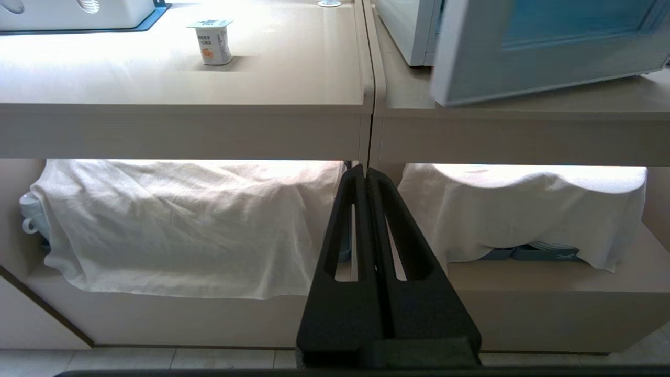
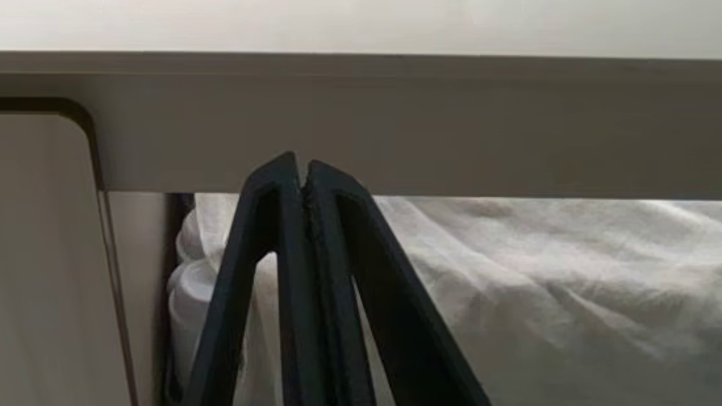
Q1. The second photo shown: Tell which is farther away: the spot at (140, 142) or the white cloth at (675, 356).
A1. white cloth at (675, 356)

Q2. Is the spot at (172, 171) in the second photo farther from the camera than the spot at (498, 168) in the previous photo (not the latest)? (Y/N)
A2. N.

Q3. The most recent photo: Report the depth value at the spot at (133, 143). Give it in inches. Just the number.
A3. 18.9

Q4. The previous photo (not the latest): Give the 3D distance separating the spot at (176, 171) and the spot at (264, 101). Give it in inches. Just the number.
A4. 18.2

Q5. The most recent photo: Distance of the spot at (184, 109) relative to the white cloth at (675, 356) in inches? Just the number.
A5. 21.2

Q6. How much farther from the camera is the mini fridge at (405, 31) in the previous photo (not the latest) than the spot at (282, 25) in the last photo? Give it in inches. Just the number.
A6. 2.8

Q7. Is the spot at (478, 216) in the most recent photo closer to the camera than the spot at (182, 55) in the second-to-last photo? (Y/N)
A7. N.

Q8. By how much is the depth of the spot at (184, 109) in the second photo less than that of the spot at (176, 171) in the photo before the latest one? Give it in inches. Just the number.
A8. 14.3

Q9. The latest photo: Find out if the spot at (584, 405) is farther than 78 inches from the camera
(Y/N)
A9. N.

